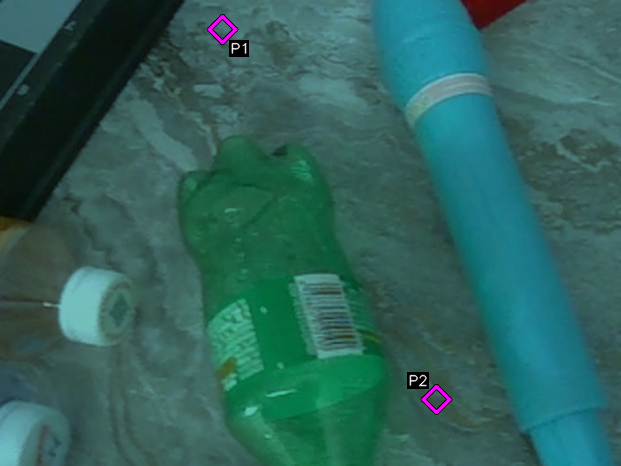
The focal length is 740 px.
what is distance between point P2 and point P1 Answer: about 8.7 in
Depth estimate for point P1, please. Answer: about 15.3 in
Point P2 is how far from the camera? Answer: about 11.1 in
